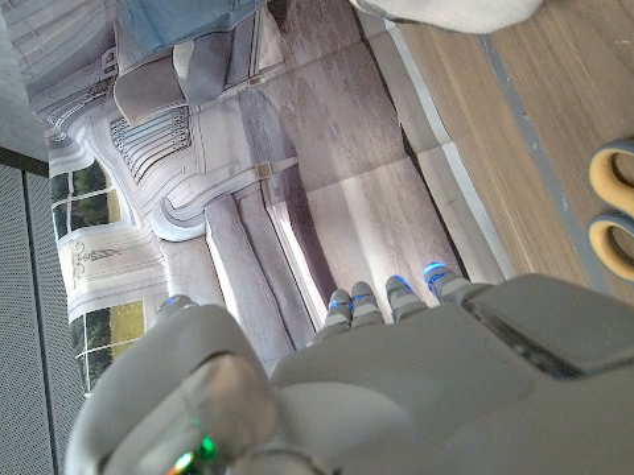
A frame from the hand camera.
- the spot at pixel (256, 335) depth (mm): 514
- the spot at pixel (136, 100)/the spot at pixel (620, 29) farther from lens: spot at pixel (136, 100)
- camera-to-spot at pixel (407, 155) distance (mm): 460
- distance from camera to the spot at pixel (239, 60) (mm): 579
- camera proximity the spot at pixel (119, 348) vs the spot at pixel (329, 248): spot at pixel (329, 248)
